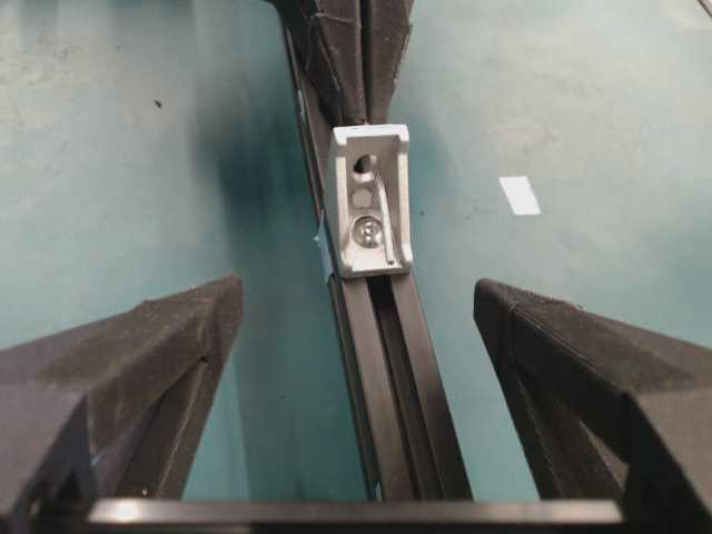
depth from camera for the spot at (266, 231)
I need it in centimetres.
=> 23.3
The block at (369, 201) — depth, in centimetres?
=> 18.9
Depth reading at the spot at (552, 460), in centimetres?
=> 12.6
